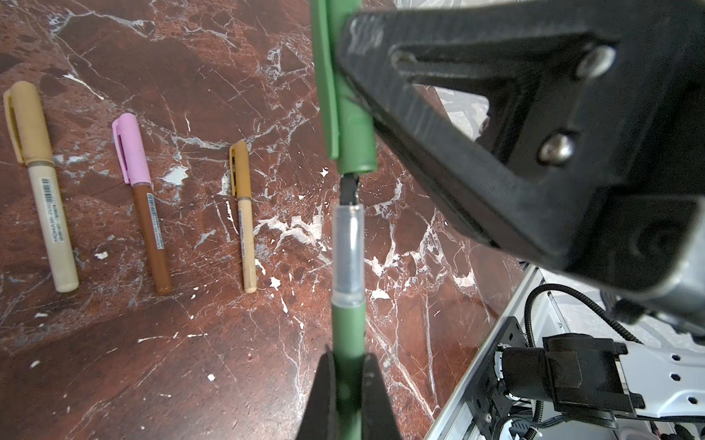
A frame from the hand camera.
The green pen at <347, 330> lies at roughly 8 centimeters from the camera.
In this image, the depth of the marble table at <171, 351> is roughly 19 centimeters.
The z-distance from the camera to the spot at <305, 94> is 35 centimeters.
When the spot at <216, 85> and the green cap at <352, 120> are compared by distance to the camera, the closer is the green cap at <352, 120>.
